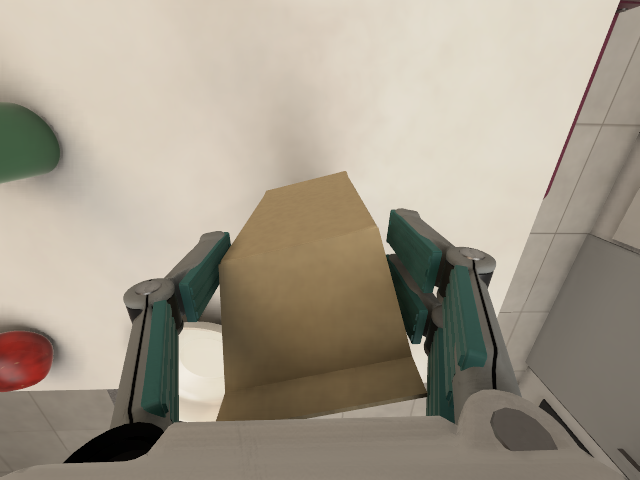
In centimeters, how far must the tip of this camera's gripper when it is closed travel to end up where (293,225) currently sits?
2.0

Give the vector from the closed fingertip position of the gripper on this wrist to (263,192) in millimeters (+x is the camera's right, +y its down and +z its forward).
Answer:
(-62, -66, 181)

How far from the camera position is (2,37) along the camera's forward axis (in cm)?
24.1

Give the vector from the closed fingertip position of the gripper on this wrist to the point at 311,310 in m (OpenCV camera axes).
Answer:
(0.002, 0.019, -0.024)

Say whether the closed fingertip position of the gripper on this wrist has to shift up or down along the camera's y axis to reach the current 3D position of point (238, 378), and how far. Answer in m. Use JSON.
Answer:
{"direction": "down", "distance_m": 0.045}

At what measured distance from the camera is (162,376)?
2.40 inches

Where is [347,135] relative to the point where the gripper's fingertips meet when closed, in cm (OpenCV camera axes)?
(3.6, -12.4, 15.8)

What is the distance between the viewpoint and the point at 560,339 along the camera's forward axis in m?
1.319

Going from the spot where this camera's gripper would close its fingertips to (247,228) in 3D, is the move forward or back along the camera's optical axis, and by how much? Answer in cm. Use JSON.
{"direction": "forward", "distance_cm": 2.1}

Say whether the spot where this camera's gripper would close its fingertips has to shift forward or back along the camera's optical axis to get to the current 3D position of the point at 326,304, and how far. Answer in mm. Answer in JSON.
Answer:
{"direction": "back", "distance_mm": 25}

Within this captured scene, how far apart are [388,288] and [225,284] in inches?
2.72

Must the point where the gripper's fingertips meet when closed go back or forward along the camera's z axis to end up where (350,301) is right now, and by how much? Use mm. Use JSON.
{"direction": "back", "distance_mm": 26}

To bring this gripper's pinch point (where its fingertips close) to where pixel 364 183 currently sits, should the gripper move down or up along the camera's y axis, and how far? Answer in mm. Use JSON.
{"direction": "up", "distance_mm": 77}

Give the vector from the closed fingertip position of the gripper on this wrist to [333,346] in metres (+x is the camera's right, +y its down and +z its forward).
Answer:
(0.010, 0.031, -0.030)

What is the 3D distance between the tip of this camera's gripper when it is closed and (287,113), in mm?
207

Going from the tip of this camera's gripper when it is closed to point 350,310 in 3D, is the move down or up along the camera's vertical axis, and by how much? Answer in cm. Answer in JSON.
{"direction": "down", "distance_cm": 1.8}

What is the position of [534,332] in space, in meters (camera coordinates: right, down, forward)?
(1.180, 0.509, 1.439)

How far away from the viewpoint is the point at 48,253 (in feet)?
1.094

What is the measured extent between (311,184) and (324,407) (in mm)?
163

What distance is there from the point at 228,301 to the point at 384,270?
6.7 centimetres
